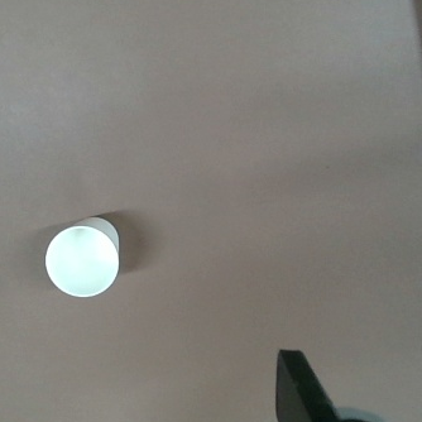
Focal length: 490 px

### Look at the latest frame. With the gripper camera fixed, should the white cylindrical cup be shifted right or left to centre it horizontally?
right

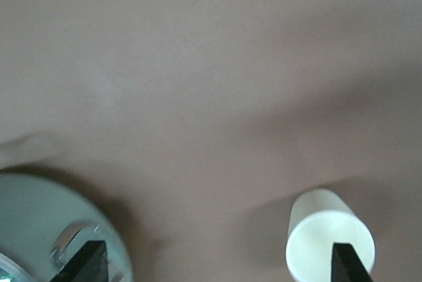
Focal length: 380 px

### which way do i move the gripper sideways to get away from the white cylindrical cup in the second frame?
left

